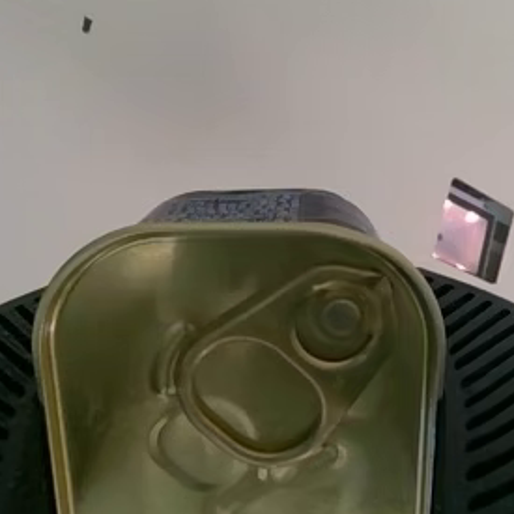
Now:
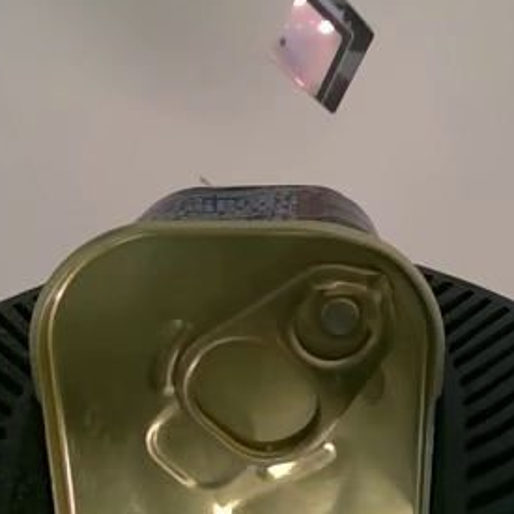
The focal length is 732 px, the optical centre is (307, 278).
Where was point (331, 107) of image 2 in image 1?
[491, 279]
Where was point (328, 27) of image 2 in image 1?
[473, 216]
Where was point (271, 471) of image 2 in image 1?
moved
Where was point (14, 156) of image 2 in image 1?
hidden
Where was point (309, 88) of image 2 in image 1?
[469, 269]
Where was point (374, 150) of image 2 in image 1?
out of view
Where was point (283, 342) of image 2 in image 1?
moved
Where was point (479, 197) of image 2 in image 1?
out of view
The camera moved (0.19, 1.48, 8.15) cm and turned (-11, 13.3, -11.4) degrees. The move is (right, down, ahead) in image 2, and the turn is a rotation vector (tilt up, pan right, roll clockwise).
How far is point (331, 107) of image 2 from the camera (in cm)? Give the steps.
Match in image 1: (491, 279)
Lens distortion: small
With the camera's turn undone = (491, 279) rotated by (11, -13.3, 11.4) degrees = (329, 159)
Parallax in y = 159 − 107 = 52 px
Pixels from centre = 159 − 278 = -119 px
Depth = (focal length × move down − pixels from centre × move ahead) / parallax = (732 × 1.48 − (-119) × 8.15) / 52 = (1083.36 − (-969.85)) / 52 = 2053.21 / 52 = 39.5 cm
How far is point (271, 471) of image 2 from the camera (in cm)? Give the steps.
Match in image 1: it moved, so can't triangulate
Depth by eye ≈ 10.7 cm
